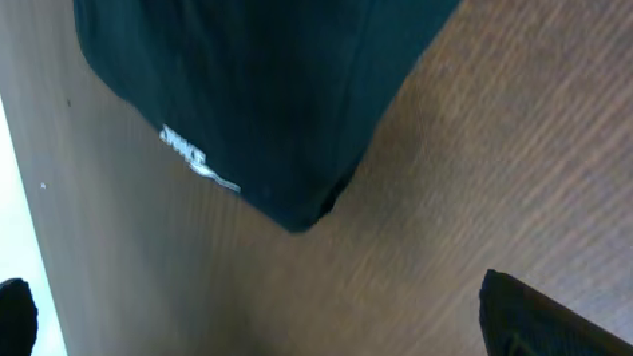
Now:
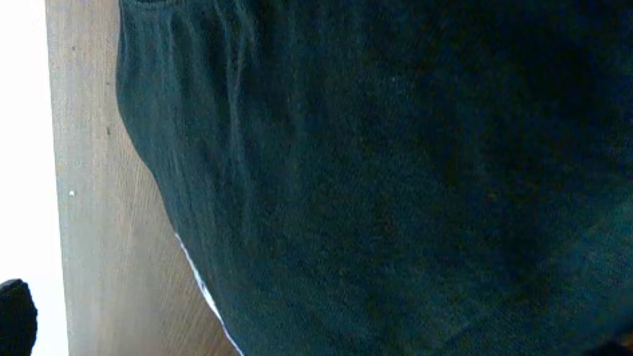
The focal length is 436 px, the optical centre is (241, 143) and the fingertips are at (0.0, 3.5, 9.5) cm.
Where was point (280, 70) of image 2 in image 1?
out of view
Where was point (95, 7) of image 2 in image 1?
out of view
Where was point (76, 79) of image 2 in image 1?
[26, 68]
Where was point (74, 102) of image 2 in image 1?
[28, 92]
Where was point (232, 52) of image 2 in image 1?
out of view
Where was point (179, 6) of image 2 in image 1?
out of view
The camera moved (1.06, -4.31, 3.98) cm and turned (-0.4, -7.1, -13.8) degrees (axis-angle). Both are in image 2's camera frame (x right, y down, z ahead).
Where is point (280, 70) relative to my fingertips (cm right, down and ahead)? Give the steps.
Same point in image 1: out of view, so can't triangulate
Estimated depth ≈ 8.5 cm
Right of the camera = (x − centre x) × depth / focal length = (280 − 241) × 8.5 / 436 = 0.8 cm
Down from the camera = (y − centre y) × depth / focal length = (70 − 143) × 8.5 / 436 = -1.4 cm
Offset = (right, down, depth) − fingertips = (0.8, -1.4, 8.5) − (0.0, 3.5, 9.5) = (0.8, -4.9, -1.0) cm
Is that point where the fingertips would close? no
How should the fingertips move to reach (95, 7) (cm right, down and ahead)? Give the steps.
Same point in image 1: out of view, so can't triangulate
Estimated depth ≈ 22.6 cm
Right of the camera = (x − centre x) × depth / focal length = (95 − 241) × 22.6 / 436 = -7.6 cm
Down from the camera = (y − centre y) × depth / focal length = (7 − 143) × 22.6 / 436 = -7.0 cm
Offset = (right, down, depth) − fingertips = (-7.6, -7.0, 22.6) − (0.0, 3.5, 9.5) = (-7.6, -10.5, 13.1) cm
Is that point where the fingertips would close? no
